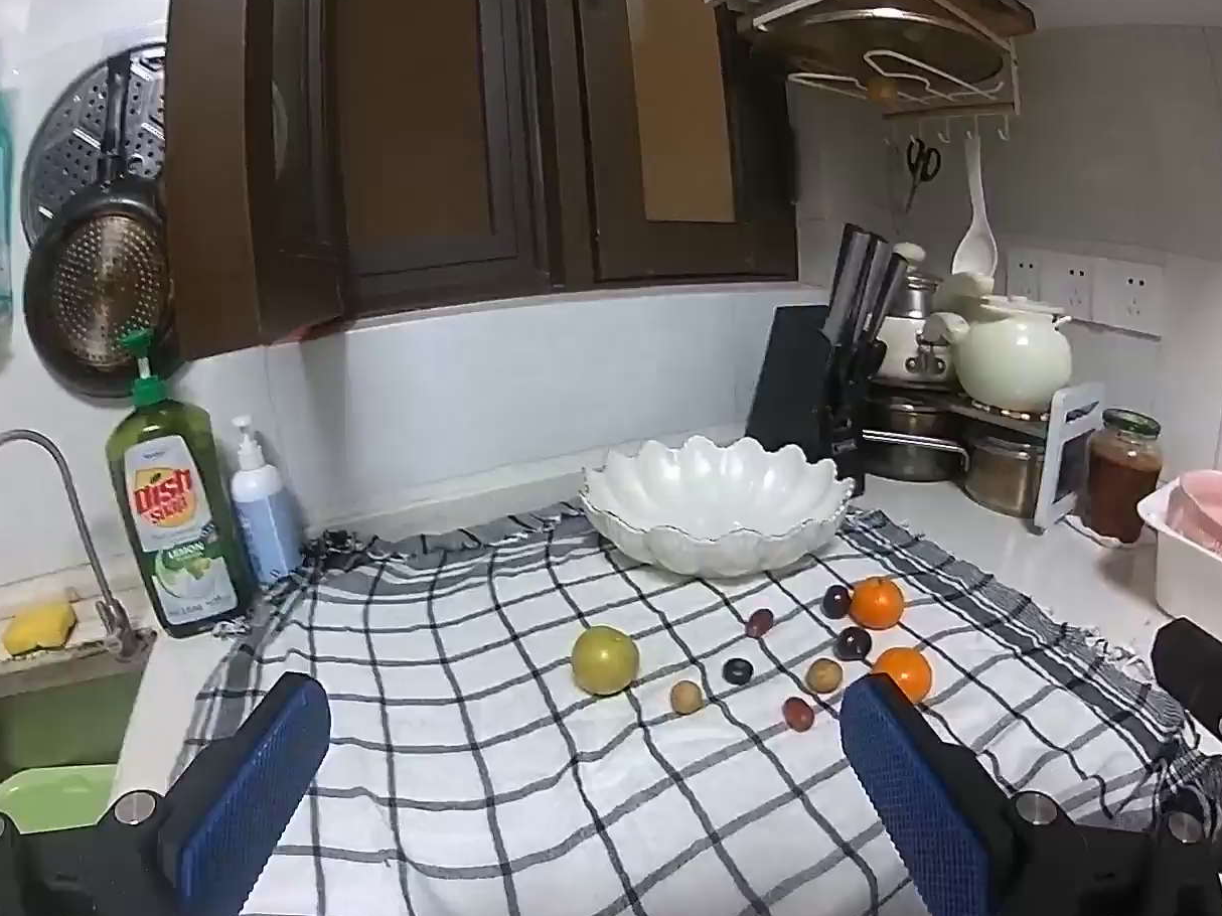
In the picture, would the green-yellow fruit @ (605, 654) be moved right or left to get to the dish soap bottle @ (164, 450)?
left
If the checked cloth @ (527, 900) were picked up and set down at the dish soap bottle, which way would it have moved across the image: left or right?
left
Is the 10cm opening of the gripper too small for the green-yellow fruit @ (605, 654)? True or false?
false
to bring the checked cloth @ (527, 900) to the dish soap bottle, closer to camera or farther from camera?
farther
quick depth q: does the dish soap bottle need to go farther from the cam or closer to the cam to get to the white scalloped bowl @ (695, 509)?
farther
Is the green-yellow fruit @ (605, 654) a place that the white scalloped bowl @ (695, 509) reaches by moving closer to the camera or farther from the camera?
closer
